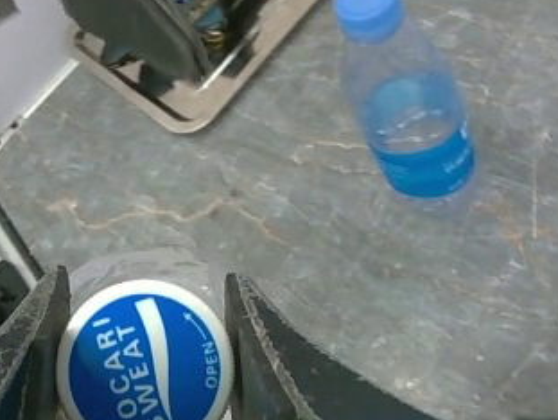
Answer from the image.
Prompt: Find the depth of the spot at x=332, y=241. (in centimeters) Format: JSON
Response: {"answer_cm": 56.6}

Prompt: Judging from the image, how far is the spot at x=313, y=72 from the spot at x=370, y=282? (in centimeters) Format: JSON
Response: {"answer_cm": 20.7}

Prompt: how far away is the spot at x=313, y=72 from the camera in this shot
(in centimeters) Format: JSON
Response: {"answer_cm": 64.2}

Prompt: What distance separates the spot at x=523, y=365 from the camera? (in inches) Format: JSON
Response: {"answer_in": 19.1}

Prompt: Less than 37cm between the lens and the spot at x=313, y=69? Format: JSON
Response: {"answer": false}

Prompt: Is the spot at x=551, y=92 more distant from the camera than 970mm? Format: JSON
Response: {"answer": false}

